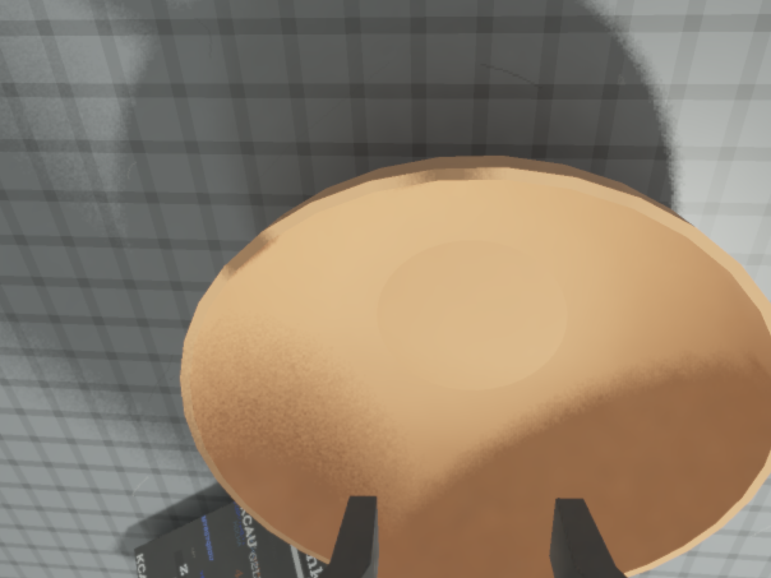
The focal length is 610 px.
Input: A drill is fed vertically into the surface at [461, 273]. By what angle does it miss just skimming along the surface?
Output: Approximately 90 deg.
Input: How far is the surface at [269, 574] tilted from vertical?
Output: Approximately 39 deg.
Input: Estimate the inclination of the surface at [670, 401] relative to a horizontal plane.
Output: Approximately 56 deg.
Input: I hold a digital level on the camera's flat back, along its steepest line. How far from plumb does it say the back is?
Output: Approximately 54 deg.
